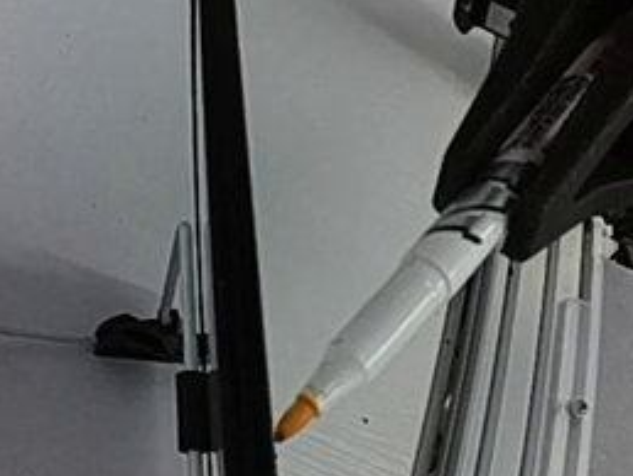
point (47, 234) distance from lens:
43.2 cm
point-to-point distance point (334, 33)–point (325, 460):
33.1 cm
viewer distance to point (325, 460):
43.1 cm
